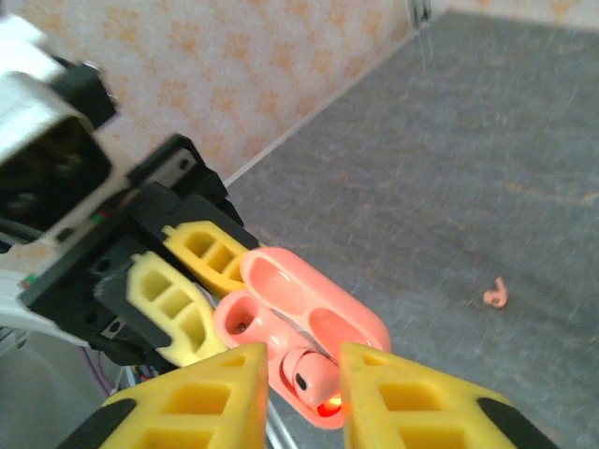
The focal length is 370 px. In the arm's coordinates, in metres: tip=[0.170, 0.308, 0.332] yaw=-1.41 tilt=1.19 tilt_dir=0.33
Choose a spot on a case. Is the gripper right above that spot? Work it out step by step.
Case: pixel (282, 310)
Spot straight below the gripper: (333, 384)
Gap right in the picture ≈ -0.016 m
Gap up in the picture ≈ 0.026 m
Picture right, in the arm's axes = (cos(yaw), sin(yaw)) = (cos(-1.41), sin(-1.41)) = (0.160, -0.987)
Picture up, in the arm's axes = (-sin(yaw), cos(yaw)) = (0.987, 0.160)
Move = gap right × picture right + gap up × picture up = -0.016 × (0.160, -0.987) + 0.026 × (0.987, 0.160) = (0.023, 0.020) m
Target = tip + move = (0.170, 0.308) + (0.023, 0.020) = (0.193, 0.328) m
Length of the move = √(0.023² + 0.020²) = 0.030 m
Lined up (within 0.02 m)? 0.030 ≥ 0.02, so no
